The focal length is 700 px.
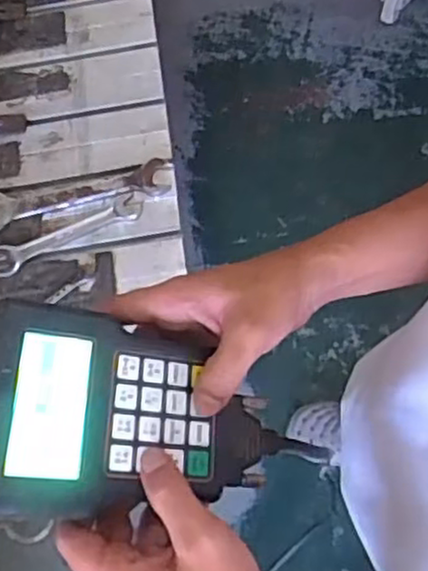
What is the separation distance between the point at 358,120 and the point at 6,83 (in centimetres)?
103.8

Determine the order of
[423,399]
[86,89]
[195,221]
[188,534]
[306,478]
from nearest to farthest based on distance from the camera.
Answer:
[188,534] < [423,399] < [86,89] < [306,478] < [195,221]

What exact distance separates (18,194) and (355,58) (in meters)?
1.221

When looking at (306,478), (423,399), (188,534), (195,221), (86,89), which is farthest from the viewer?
(195,221)

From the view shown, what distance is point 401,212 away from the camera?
467 millimetres

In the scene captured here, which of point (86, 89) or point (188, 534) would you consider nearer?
point (188, 534)

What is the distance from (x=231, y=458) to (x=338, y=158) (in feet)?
4.510

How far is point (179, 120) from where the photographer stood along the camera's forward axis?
1.774 meters

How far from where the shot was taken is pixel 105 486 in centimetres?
39.1

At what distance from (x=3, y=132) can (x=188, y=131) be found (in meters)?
0.886

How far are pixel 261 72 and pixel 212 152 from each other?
28.3cm

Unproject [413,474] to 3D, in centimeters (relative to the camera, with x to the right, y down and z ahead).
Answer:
(11.7, 10.8, 43.1)

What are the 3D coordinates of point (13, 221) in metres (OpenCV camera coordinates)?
(-0.255, -0.083, 0.885)

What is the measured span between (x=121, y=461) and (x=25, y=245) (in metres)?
0.533

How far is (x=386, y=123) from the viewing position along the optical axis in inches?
68.83

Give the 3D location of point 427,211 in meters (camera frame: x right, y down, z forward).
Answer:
(0.143, -0.050, 0.468)

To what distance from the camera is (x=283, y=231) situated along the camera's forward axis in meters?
1.682

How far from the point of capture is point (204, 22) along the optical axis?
1855mm

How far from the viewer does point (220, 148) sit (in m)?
1.749

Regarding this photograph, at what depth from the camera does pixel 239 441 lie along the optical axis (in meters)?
0.455

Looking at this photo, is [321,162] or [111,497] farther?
[321,162]

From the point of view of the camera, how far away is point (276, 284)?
17.03 inches

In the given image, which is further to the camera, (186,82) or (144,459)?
(186,82)
